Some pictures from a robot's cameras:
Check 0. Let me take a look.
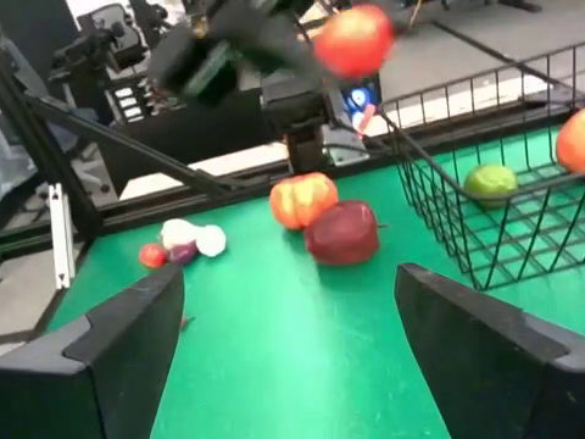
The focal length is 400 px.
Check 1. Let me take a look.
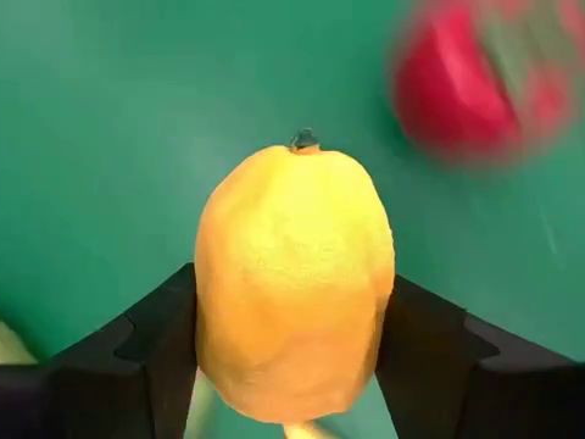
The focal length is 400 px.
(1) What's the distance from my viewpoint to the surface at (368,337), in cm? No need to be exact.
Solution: 9 centimetres, roughly.
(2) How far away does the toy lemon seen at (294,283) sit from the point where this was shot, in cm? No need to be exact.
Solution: Approximately 8 centimetres.
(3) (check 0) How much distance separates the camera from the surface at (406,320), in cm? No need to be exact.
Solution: 11 centimetres or so.
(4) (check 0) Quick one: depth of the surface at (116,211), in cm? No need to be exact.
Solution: Estimated at 64 centimetres.
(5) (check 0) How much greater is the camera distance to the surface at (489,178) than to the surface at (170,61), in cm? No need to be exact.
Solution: 21 centimetres.
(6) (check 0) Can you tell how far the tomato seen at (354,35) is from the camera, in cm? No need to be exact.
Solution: It's about 19 centimetres away.
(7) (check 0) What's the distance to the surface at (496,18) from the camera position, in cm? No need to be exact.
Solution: Its depth is about 371 centimetres.
